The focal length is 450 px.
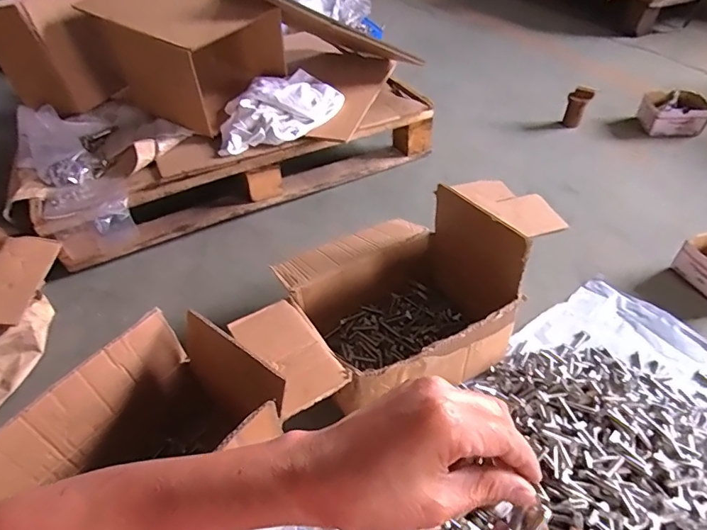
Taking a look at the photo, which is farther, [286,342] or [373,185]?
[373,185]

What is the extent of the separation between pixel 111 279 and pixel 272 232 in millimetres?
431

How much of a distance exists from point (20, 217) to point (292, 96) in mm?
730

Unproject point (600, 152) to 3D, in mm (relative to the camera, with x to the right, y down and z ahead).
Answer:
(798, -363, 1478)

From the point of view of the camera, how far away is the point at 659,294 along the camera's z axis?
1.037 metres

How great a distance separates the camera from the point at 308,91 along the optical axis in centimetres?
125.7

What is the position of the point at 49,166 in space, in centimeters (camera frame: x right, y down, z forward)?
(-75.2, -24.3, 110.0)

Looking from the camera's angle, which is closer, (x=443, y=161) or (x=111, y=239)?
(x=111, y=239)

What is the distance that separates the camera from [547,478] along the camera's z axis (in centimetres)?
66.4

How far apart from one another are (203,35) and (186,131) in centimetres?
24.5

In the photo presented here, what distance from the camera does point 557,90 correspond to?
5.440 ft

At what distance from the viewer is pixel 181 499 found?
0.232 meters

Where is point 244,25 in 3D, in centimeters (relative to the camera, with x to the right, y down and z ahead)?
(-28.7, -62.7, 117.7)

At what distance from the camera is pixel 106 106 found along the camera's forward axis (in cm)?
128.6

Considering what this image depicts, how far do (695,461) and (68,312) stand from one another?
1.217 m

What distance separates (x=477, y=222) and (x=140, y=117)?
1077mm

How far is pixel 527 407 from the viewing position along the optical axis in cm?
74.4

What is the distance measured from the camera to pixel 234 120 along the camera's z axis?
1197 millimetres

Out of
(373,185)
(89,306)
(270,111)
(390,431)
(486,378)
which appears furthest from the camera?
(373,185)

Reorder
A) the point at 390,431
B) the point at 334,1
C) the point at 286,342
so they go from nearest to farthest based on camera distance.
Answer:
1. the point at 390,431
2. the point at 286,342
3. the point at 334,1

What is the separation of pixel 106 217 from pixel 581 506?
1.072m

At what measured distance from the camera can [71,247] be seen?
1.070m

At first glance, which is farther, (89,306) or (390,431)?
(89,306)
